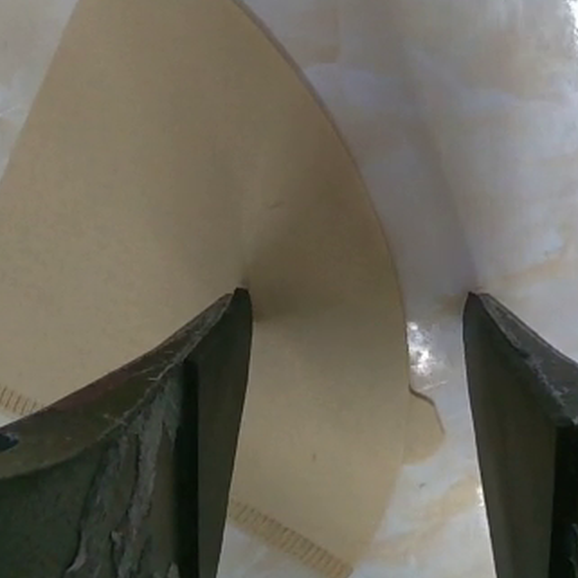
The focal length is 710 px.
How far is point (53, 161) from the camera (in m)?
0.145
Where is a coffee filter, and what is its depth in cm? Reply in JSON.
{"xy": [143, 243], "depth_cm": 15.0}
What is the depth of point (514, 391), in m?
0.099
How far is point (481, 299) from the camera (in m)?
0.139
